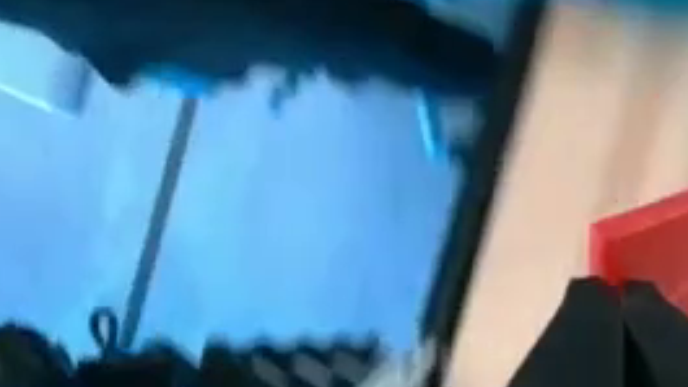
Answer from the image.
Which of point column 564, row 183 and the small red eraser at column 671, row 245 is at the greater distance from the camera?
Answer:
point column 564, row 183
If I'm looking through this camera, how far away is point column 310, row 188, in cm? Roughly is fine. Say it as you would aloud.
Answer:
one hundred sixty-seven centimetres
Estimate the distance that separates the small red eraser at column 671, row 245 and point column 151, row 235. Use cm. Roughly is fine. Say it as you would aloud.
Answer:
one hundred ninety-four centimetres
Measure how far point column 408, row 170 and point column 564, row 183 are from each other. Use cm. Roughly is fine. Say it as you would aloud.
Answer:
one hundred one centimetres
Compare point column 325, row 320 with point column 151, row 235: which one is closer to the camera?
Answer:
point column 325, row 320
